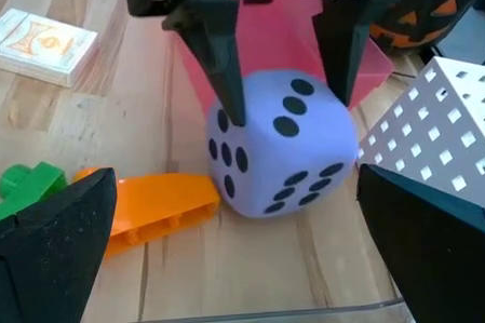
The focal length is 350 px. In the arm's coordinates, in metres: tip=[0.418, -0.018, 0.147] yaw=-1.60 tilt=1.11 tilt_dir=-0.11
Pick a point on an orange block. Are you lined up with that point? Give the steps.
Orange block: pixel (166, 202)
Going straight down, the gripper lands at: (188, 320)
Error right in the image ~ -0.022 m
Error up in the image ~ 0.064 m
Image right, in the arm's axes = (cos(yaw), sin(yaw)) = (cos(-1.60), sin(-1.60)) = (-0.029, -1.000)
Image up, in the arm's axes = (-sin(yaw), cos(yaw)) = (1.000, -0.029)
Move = error right * image right + error up * image up = -0.022 * (-0.029, -1.000) + 0.064 * (1.000, -0.029) = (0.065, 0.020) m
New position = tip + move = (0.418, -0.018) + (0.065, 0.020) = (0.483, 0.002) m
Length of the move = sqrt(0.065**2 + 0.020**2) = 0.068 m
Lined up (within 0.02 m)? 0.068 >= 0.02, so no
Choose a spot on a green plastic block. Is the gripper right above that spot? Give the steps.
Green plastic block: pixel (27, 184)
Going straight down, the gripper lands at: (188, 320)
Error right in the image ~ -0.112 m
Error up in the image ~ 0.066 m
Image right, in the arm's axes = (cos(yaw), sin(yaw)) = (cos(-1.60), sin(-1.60)) = (-0.029, -1.000)
Image up, in the arm's axes = (-sin(yaw), cos(yaw)) = (1.000, -0.029)
Move = error right * image right + error up * image up = -0.112 * (-0.029, -1.000) + 0.066 * (1.000, -0.029) = (0.069, 0.110) m
New position = tip + move = (0.418, -0.018) + (0.069, 0.110) = (0.487, 0.092) m
Length of the move = sqrt(0.069**2 + 0.110**2) = 0.130 m
Lined up (within 0.02 m)? 0.130 >= 0.02, so no
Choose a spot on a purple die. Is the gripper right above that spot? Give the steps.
Purple die: pixel (282, 160)
Going straight down, the gripper lands at: (188, 320)
Error right in the image ~ 0.043 m
Error up in the image ~ 0.068 m
Image right, in the arm's axes = (cos(yaw), sin(yaw)) = (cos(-1.60), sin(-1.60)) = (-0.029, -1.000)
Image up, in the arm's axes = (-sin(yaw), cos(yaw)) = (1.000, -0.029)
Move = error right * image right + error up * image up = 0.043 * (-0.029, -1.000) + 0.068 * (1.000, -0.029) = (0.067, -0.045) m
New position = tip + move = (0.418, -0.018) + (0.067, -0.045) = (0.485, -0.063) m
Length of the move = sqrt(0.067**2 + (-0.045)**2) = 0.081 m
Lined up (within 0.02 m)? 0.081 >= 0.02, so no
